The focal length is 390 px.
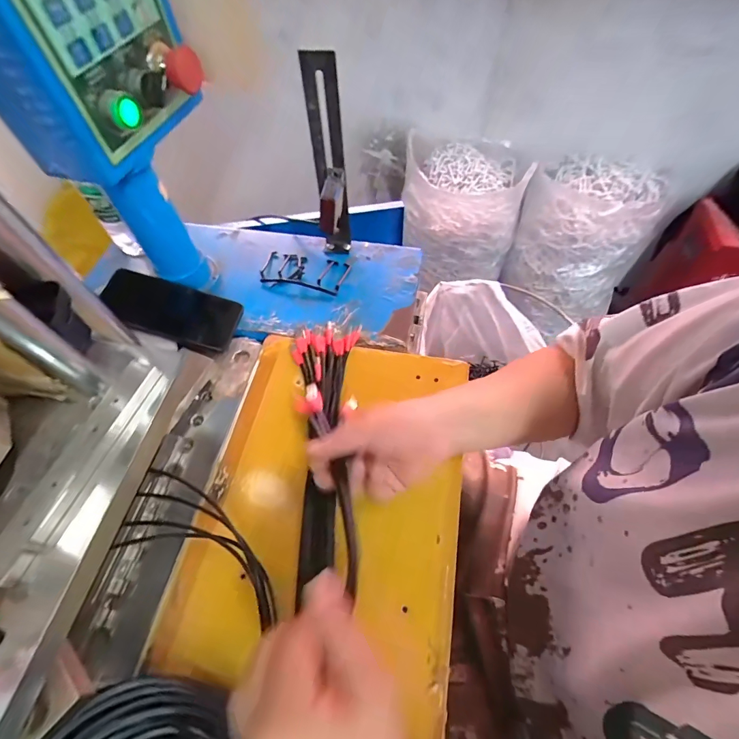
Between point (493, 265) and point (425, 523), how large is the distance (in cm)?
95.1

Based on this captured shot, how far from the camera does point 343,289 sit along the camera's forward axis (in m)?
0.53

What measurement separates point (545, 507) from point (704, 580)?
0.579ft

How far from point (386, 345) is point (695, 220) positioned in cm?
119.5

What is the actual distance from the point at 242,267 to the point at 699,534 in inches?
22.19

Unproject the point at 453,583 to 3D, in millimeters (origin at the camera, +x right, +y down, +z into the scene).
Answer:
(78, 199, 361)

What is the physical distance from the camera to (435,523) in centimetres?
38.4

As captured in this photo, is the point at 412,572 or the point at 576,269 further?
the point at 576,269

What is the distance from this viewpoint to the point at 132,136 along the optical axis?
356mm

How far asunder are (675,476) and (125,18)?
0.57 m

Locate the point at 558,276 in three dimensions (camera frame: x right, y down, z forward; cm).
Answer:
(52.4, -25.8, 107.5)

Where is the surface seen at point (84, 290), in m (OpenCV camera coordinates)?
(-0.275, -0.076, 0.375)

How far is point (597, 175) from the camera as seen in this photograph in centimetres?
98.2

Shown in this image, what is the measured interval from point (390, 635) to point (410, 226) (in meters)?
1.05

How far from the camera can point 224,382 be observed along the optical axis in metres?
0.47

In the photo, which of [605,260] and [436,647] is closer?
[436,647]

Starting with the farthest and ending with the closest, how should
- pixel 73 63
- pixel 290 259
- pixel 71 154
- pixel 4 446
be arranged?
1. pixel 290 259
2. pixel 71 154
3. pixel 73 63
4. pixel 4 446

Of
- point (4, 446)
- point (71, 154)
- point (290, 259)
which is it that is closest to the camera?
point (4, 446)

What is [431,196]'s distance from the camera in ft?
3.23

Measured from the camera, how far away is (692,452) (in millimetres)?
257

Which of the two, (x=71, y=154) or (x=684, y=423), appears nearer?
(x=684, y=423)

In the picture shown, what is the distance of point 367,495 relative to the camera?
36.7cm

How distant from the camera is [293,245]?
0.58 m
